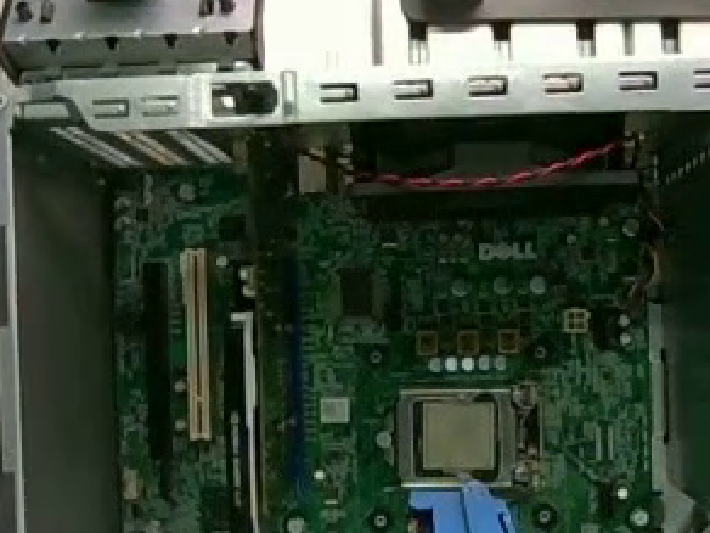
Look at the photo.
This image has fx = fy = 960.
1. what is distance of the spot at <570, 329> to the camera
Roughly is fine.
It's about 17 inches away.
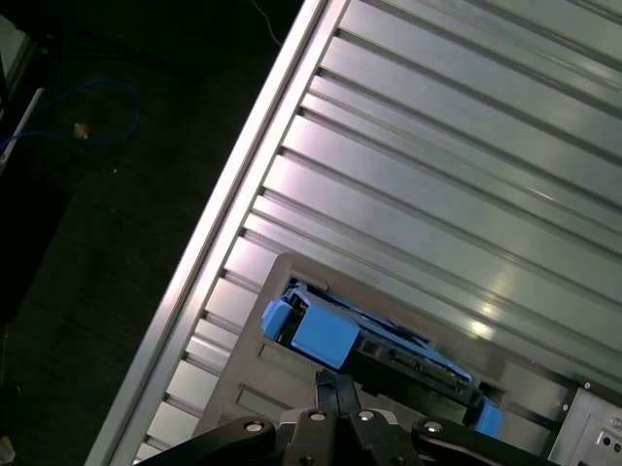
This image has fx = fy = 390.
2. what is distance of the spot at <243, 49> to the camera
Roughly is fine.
It's about 47 inches away.
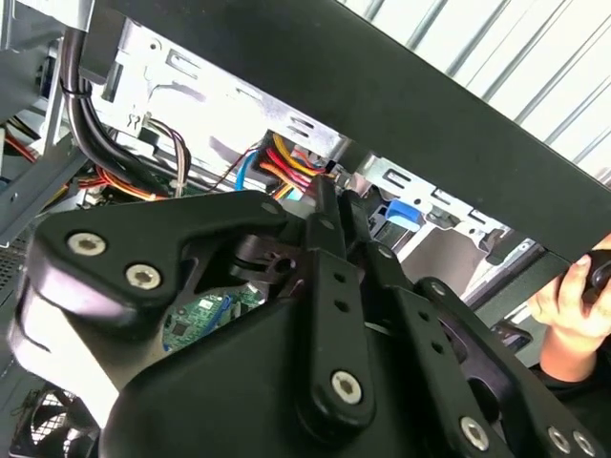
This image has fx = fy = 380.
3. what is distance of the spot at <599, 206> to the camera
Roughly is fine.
It's about 6 inches away.
